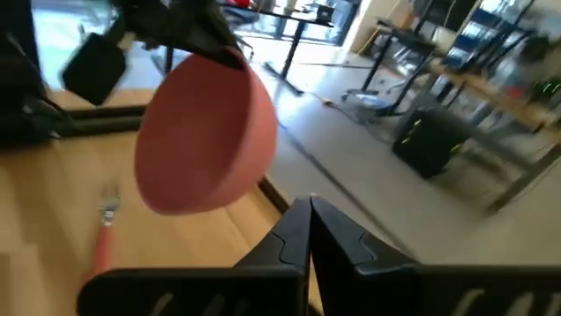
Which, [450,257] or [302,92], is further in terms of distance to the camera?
[302,92]

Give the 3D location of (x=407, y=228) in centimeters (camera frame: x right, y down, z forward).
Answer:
(94.6, 52.4, 211.1)

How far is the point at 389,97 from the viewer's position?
4053mm

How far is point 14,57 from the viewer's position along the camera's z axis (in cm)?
42.9

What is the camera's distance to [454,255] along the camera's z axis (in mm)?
2043

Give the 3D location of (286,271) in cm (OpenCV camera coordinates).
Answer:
(0.1, 1.5, 3.7)

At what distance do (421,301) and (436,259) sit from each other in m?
2.277

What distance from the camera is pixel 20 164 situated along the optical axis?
478mm

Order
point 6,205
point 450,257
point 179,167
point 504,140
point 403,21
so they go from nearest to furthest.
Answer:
point 179,167, point 6,205, point 450,257, point 504,140, point 403,21

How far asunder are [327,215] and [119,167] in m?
0.558

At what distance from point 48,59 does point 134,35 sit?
2737 millimetres

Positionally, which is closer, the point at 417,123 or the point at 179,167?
the point at 179,167

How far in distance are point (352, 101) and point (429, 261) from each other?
8.174 ft

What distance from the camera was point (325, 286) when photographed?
0.082 metres

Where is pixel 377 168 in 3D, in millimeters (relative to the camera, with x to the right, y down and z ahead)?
(913, 96, 2686)

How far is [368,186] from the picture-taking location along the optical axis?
7.811ft

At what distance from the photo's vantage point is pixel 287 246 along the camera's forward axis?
66 mm

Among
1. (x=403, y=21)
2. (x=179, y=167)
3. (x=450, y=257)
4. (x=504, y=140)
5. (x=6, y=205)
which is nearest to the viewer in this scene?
(x=179, y=167)

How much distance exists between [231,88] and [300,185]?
6.028 ft

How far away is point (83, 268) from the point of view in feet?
1.263

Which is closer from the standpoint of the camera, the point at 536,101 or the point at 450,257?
the point at 450,257

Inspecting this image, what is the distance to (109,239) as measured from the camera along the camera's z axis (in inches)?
16.90

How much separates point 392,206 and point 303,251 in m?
2.416
